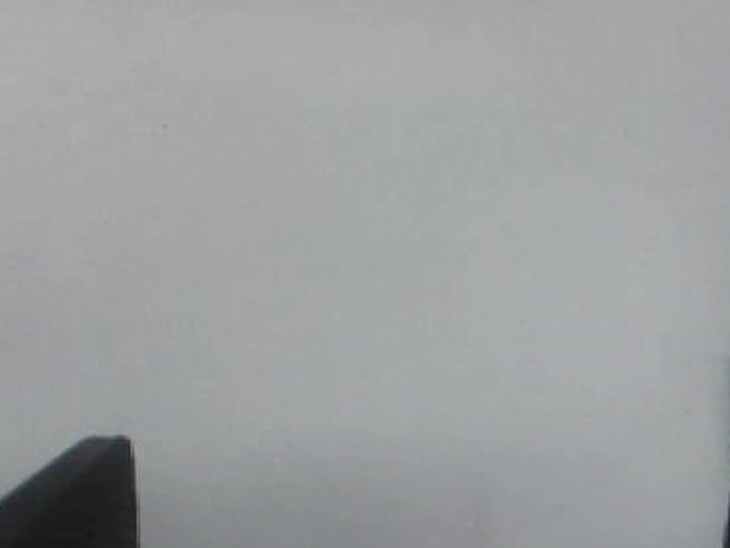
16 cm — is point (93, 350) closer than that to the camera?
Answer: No
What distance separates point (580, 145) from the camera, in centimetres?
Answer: 28.8 cm
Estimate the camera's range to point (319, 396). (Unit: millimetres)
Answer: 255 mm
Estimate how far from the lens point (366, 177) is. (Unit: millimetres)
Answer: 261 mm
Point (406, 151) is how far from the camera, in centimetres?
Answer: 26.6 cm
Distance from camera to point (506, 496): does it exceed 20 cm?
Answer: Yes
